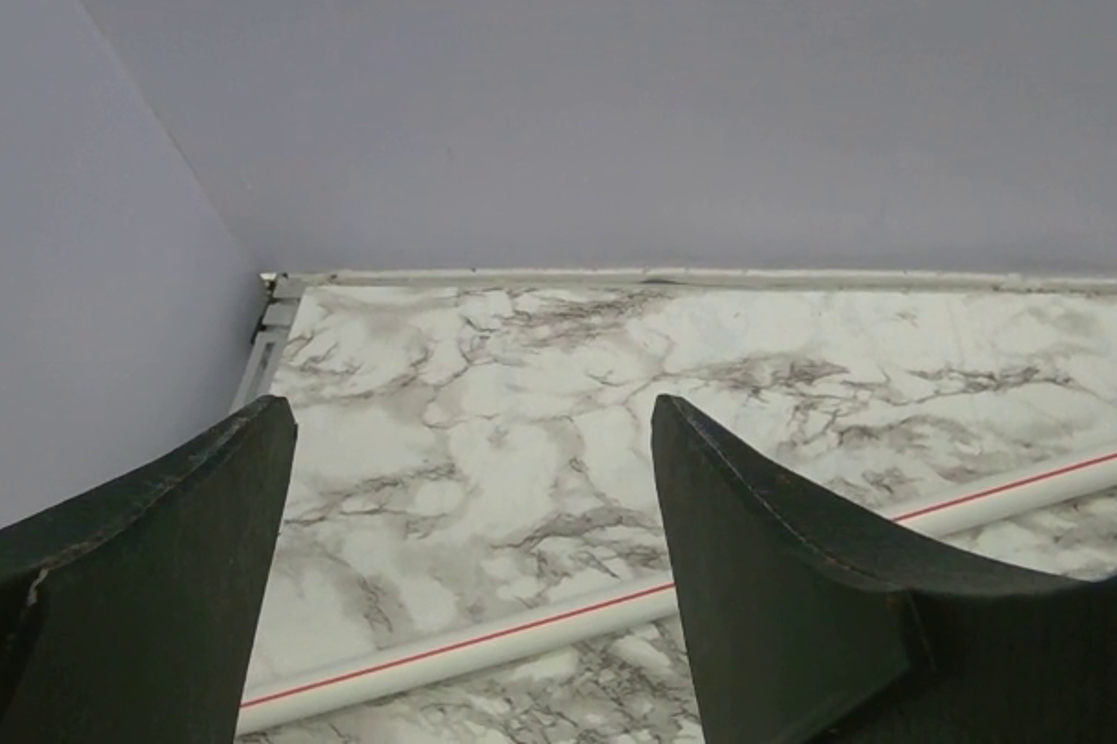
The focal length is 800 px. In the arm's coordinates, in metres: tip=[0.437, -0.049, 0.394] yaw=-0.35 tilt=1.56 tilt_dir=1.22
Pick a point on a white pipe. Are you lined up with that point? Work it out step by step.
White pipe: pixel (412, 665)
Where the gripper would land if lowered vertically: below the image
Error right in the image ~ -0.102 m
Error up in the image ~ 0.058 m
Image right, in the arm's axes = (cos(yaw), sin(yaw)) = (cos(-0.35), sin(-0.35)) = (0.939, -0.343)
Image up, in the arm's axes = (-sin(yaw), cos(yaw)) = (0.343, 0.939)
Move = error right * image right + error up * image up = -0.102 * (0.939, -0.343) + 0.058 * (0.343, 0.939) = (-0.076, 0.089) m
New position = tip + move = (0.437, -0.049) + (-0.076, 0.089) = (0.361, 0.040) m
Distance to move = sqrt((-0.076)**2 + 0.089**2) = 0.117 m
Lined up (within 0.02 m)? 0.117 >= 0.02, so no
